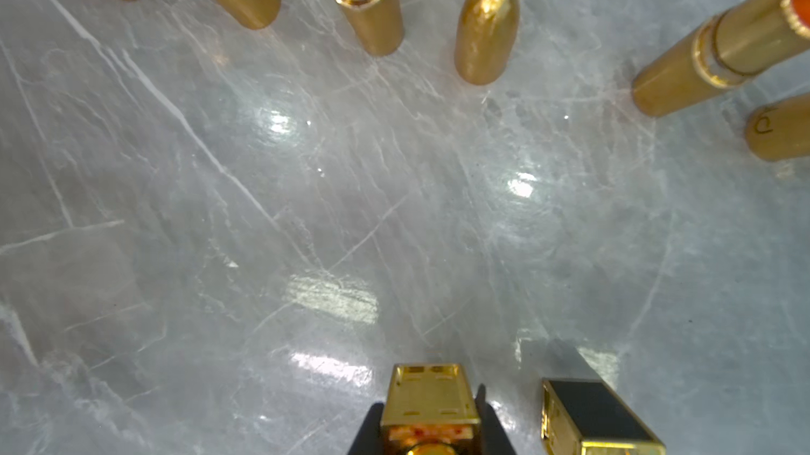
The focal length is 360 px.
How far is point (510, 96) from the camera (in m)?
0.14
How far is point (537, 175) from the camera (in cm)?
13.4
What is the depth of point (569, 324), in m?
0.13
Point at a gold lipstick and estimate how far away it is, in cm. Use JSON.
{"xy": [807, 7], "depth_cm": 7.7}
